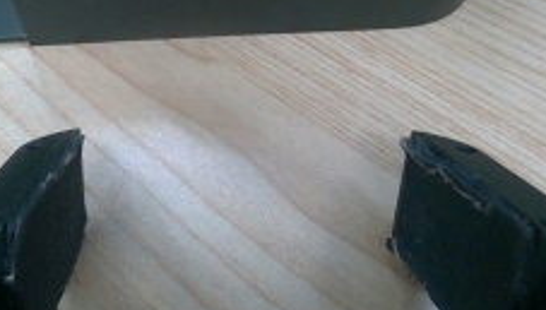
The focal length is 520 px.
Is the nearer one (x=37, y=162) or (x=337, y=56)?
(x=37, y=162)

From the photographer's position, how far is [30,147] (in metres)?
0.077

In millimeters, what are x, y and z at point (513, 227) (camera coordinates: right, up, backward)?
(28, -9, -68)

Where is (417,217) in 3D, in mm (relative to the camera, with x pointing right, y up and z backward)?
(23, -10, -90)

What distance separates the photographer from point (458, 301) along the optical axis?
79mm

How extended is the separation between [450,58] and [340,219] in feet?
0.175

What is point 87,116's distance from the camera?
115mm

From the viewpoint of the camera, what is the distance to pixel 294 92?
126 mm

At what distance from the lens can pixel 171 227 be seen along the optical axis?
0.346ft

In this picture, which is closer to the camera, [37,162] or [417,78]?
[37,162]

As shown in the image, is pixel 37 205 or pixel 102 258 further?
pixel 102 258

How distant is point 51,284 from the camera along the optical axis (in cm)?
6.8

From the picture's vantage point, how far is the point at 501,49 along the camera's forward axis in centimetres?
14.0

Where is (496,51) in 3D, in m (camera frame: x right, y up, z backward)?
(0.055, 0.026, -0.139)

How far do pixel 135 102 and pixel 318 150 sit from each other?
43 millimetres

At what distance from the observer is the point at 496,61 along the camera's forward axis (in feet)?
0.452

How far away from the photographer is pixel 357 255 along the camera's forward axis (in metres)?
0.108

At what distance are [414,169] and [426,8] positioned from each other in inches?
2.47

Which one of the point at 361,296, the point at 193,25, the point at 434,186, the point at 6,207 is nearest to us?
the point at 6,207

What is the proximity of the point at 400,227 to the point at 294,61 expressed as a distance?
0.160 ft

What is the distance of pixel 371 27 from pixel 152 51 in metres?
0.056

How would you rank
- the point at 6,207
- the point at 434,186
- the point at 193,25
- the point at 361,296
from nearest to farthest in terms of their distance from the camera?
the point at 6,207, the point at 434,186, the point at 361,296, the point at 193,25

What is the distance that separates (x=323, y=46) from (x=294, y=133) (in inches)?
1.06
